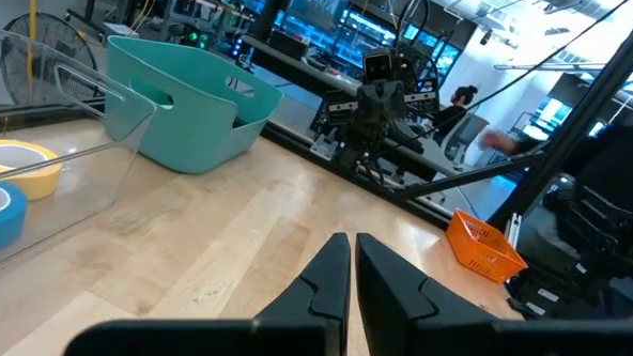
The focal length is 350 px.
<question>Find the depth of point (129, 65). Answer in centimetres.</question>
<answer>Estimated at 39.9 cm.</answer>
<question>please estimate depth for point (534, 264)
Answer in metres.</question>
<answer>0.791 m, roughly.</answer>
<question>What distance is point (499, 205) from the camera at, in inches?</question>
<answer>Close to 31.3 in.</answer>
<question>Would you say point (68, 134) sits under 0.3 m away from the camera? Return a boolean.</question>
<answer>false</answer>
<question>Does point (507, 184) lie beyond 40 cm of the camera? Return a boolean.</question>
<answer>true</answer>
